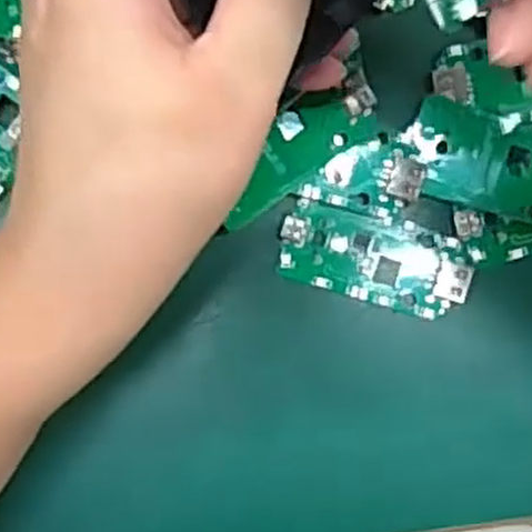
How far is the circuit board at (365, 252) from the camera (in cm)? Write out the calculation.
Endpoints: (278, 231), (473, 282)
Real span ≈ 6.7 cm
Span in the image = √((473 − 278)² + (282 − 231)²) = 202 px
Focal length ≈ 850 px
Depth = focal length × real span ÷ span in the image = 850 × 6.7 ÷ 202 = 28.2 cm
